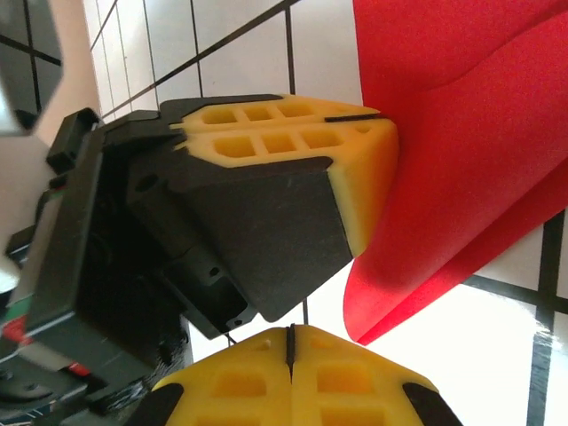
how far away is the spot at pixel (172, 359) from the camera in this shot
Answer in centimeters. 8.4
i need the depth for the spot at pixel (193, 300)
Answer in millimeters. 100
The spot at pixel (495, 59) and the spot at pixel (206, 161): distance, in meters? 0.074
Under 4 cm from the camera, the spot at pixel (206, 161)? no
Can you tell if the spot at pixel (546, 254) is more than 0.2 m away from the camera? no
